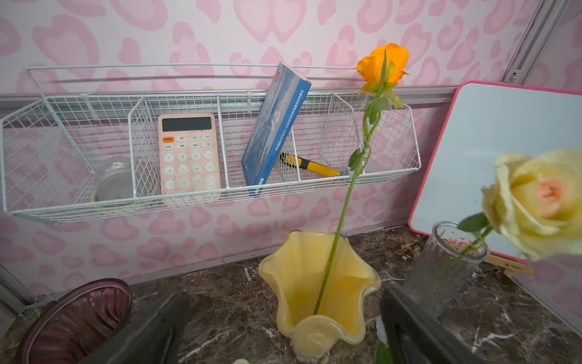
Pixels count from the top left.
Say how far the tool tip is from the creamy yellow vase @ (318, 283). 26.3 centimetres
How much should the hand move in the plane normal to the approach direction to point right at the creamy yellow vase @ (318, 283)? 5.5 centimetres right / 19.9 centimetres down
